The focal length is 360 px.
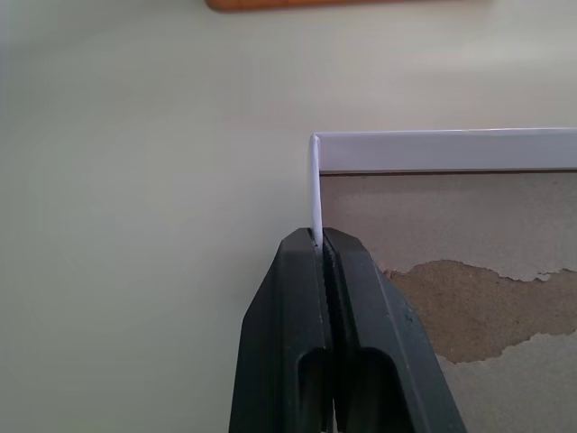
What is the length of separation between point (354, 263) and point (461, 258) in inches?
2.06

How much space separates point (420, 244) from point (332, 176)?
0.116ft

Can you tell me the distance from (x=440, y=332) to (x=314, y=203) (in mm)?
48

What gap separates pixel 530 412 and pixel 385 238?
56 millimetres

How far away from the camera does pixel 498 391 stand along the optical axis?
88mm

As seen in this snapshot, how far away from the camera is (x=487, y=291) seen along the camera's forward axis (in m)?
0.101

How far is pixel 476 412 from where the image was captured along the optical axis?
0.281 feet

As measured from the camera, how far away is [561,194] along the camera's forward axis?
0.384 feet

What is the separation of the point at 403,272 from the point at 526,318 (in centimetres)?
3.5

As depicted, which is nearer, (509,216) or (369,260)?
(369,260)

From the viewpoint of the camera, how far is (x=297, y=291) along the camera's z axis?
0.064 meters

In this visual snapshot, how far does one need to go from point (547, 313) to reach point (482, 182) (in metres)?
0.045

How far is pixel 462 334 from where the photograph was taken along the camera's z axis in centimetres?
9.5

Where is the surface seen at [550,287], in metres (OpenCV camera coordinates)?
(0.077, 0.021, 0.102)

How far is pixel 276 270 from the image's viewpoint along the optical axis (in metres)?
0.070

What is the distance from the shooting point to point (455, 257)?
10.6 centimetres

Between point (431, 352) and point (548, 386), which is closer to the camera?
point (431, 352)

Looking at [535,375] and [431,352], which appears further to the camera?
[535,375]

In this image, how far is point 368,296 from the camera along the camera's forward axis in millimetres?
63

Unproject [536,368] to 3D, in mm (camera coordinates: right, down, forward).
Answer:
(66, 39, 91)

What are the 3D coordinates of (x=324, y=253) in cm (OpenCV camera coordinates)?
(0.9, 0.8, 7.9)
